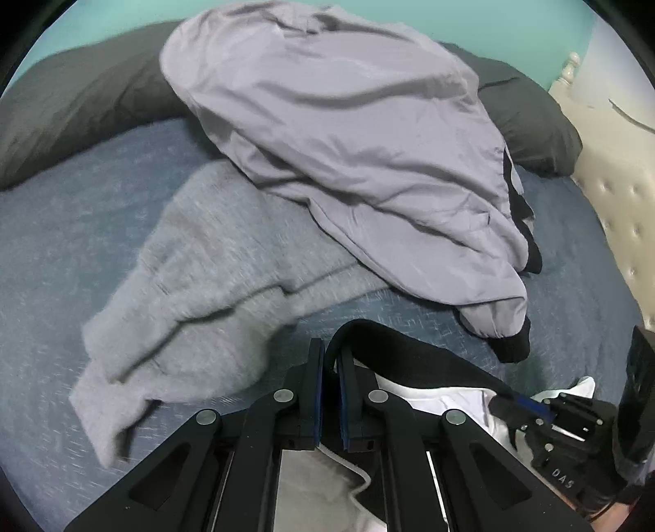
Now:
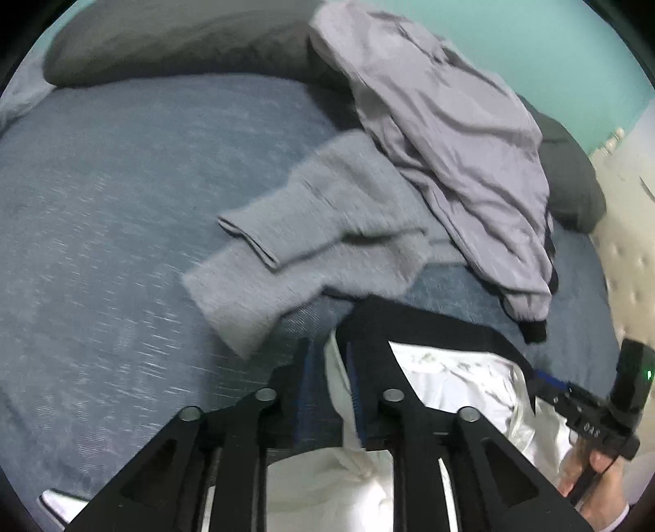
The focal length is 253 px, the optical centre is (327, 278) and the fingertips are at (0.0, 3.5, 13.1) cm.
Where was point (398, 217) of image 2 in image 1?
[224, 286]
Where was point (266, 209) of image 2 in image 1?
[106, 316]
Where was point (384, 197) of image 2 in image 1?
[216, 257]
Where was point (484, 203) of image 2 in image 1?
[400, 193]
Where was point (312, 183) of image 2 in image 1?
[149, 263]
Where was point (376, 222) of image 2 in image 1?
[199, 301]
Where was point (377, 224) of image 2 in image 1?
[200, 303]
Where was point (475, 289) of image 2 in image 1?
[406, 315]
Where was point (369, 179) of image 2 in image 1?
[203, 234]
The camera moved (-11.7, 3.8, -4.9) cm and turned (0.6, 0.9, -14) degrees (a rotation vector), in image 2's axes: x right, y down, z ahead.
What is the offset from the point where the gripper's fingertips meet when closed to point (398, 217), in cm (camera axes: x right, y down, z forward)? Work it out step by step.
Match in image 1: (224, 286)
Lens distortion: small
With the camera's turn undone = (224, 286) rotated by (-0.6, -0.9, 14) degrees = (220, 263)
Disparity in x = 220 - 398 = -178 px
Pixels from centre = 220 - 327 = -107 px
Depth = (focal length · move right - pixels from centre · move ahead) / disparity = (253 · (-11.7) - (-107) · (-4.9)) / (-178) = (-2960.1 - 524.3) / (-178) = -3484.4 / (-178) = 19.6 cm
Right of the camera ≈ 5.8 cm
Down from the camera ≈ -4.9 cm
Offset = (right, down, depth) - fingertips = (5.8, -4.9, 19.6) - (0.0, 3.5, 13.1) = (5.8, -8.4, 6.5) cm
Between the fingers? no
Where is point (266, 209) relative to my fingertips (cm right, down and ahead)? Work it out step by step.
Match in image 1: (106, 316)
Lens distortion: too large to triangulate
Depth by eye ≈ 17.4 cm
Right of the camera ≈ -4.4 cm
Down from the camera ≈ -5.0 cm
Offset = (right, down, depth) - fingertips = (-4.4, -5.0, 17.4) - (0.0, 3.5, 13.1) = (-4.4, -8.5, 4.3) cm
Between the fingers? no
